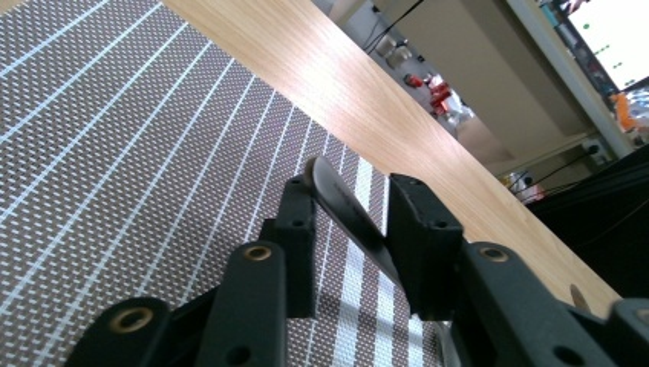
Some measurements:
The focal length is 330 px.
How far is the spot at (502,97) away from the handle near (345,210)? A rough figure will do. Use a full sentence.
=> A straight line from the spot at (502,97) to the handle near (345,210) would be 6ft long.
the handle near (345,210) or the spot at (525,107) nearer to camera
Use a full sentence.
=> Comparing the handle near (345,210) and the spot at (525,107), the smaller distance from the camera belongs to the handle near (345,210).
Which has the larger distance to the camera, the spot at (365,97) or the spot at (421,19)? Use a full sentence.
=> Measured from the camera, the farther of the spot at (365,97) and the spot at (421,19) is the spot at (421,19).
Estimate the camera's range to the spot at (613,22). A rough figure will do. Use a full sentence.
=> The spot at (613,22) has a depth from the camera of 5ft.
